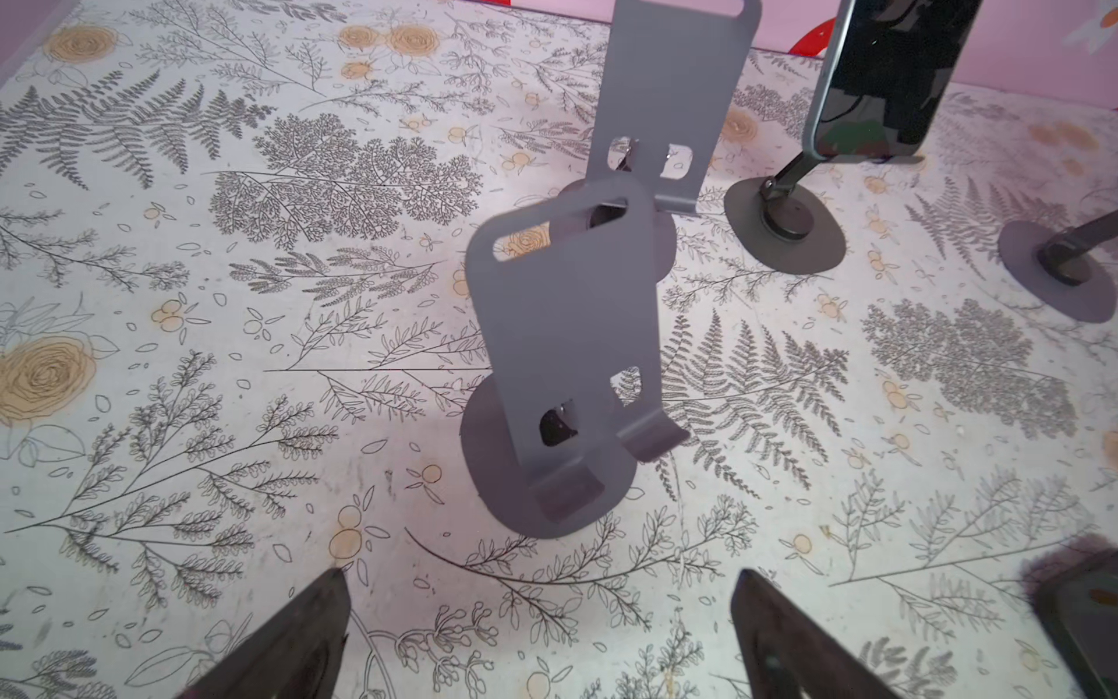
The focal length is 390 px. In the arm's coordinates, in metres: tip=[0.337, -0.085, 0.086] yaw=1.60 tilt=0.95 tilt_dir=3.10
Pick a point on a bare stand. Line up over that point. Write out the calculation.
Bare stand: pixel (562, 363)
Where the gripper would land: (520, 590)
Gap right in the image ≈ 0.007 m
Gap up in the image ≈ 0.058 m
Image right, in the arm's axes = (cos(yaw), sin(yaw)) = (cos(1.60), sin(1.60)) = (-0.029, 1.000)
Image up, in the arm's axes = (-sin(yaw), cos(yaw)) = (-1.000, -0.029)
Move = gap right × image right + gap up × image up = 0.007 × (-0.029, 1.000) + 0.058 × (-1.000, -0.029) = (-0.058, 0.005) m
New position = tip + move = (0.337, -0.085) + (-0.058, 0.005) = (0.279, -0.080) m
Length of the move = √((-0.058)² + 0.005²) = 0.058 m
Lined up to begin with (within 0.02 m)? 0.058 ≥ 0.02, so no
